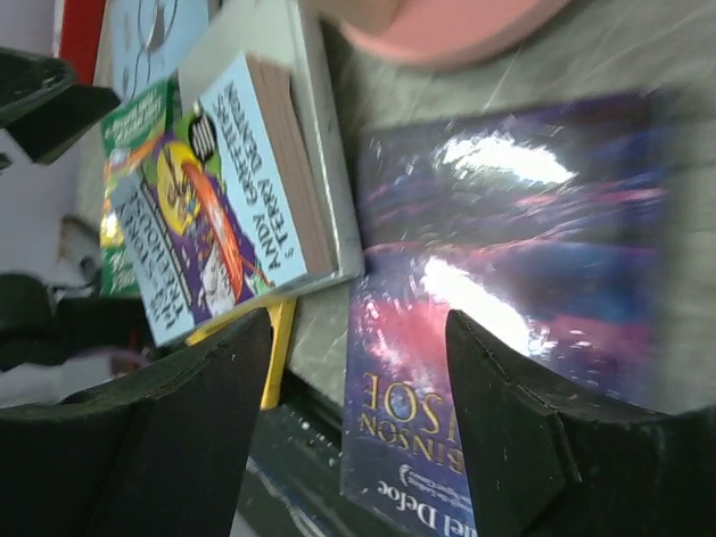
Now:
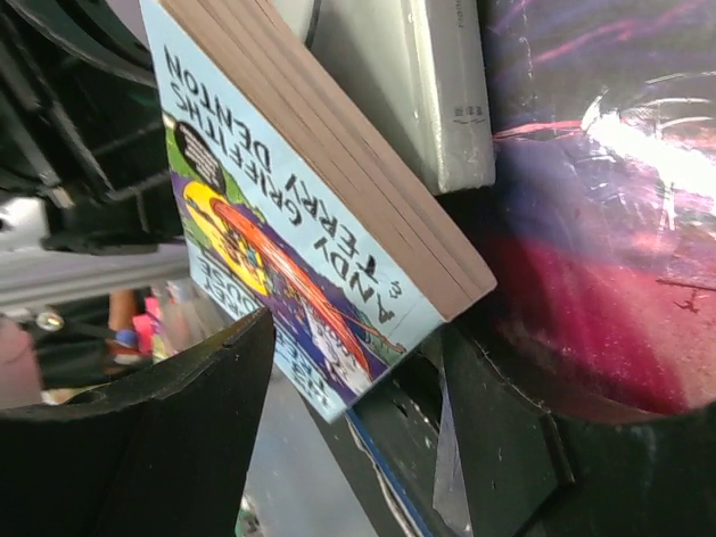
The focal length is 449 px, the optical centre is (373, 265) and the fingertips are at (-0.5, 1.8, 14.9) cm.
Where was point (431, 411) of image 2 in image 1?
[334, 437]
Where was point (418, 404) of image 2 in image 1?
[323, 435]
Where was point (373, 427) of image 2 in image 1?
[285, 471]
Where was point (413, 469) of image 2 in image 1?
[321, 491]
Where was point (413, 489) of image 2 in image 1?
[321, 510]
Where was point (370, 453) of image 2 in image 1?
[284, 496]
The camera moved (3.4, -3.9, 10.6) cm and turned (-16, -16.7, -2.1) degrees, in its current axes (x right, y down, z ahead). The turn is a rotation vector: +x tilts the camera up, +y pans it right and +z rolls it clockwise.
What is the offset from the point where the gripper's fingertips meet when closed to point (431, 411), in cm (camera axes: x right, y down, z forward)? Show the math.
Match in image 1: (334, 437)
Lens distortion: small
Without the rotation = (334, 437) rotated by (16, 16.7, 2.1) degrees = (462, 306)
Parallax in y = 306 − 411 = -105 px
Pixels from centre = 306 − 265 = 41 px
Depth = (focal length × move down − pixels from centre × move ahead) ÷ parallax = (449 × (-3.9) − 41 × 10.6) ÷ (-105) = (-1751.1 − 434.6) ÷ (-105) = -2185.7 ÷ (-105) = 20.8 cm
Right of the camera = (x − centre x) × depth ÷ focal length = (431 − 373) × 20.8 ÷ 449 = 2.7 cm
Down from the camera = (y − centre y) × depth ÷ focal length = (411 − 265) × 20.8 ÷ 449 = 6.8 cm
Offset = (right, down, depth) − fingertips = (2.7, 6.8, 20.8) − (-0.5, 1.8, 14.9) = (3.2, 5.0, 5.9) cm
Between the fingers? no
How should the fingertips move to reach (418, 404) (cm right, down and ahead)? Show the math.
Match in image 1: (323, 435)
Lens distortion: small
Without the rotation = (323, 435) rotated by (16, 16.7, 2.1) degrees = (451, 303)
Parallax in y = 303 − 404 = -101 px
Pixels from centre = 303 − 265 = 38 px
Depth = (focal length × move down − pixels from centre × move ahead) ÷ parallax = (449 × (-3.9) − 38 × 10.6) ÷ (-101) = (-1751.1 − 402.8) ÷ (-101) = -2153.9 ÷ (-101) = 21.3 cm
Right of the camera = (x − centre x) × depth ÷ focal length = (418 − 373) × 21.3 ÷ 449 = 2.1 cm
Down from the camera = (y − centre y) × depth ÷ focal length = (404 − 265) × 21.3 ÷ 449 = 6.6 cm
Offset = (right, down, depth) − fingertips = (2.1, 6.6, 21.3) − (-0.5, 1.8, 14.9) = (2.6, 4.8, 6.4) cm
Between the fingers? no
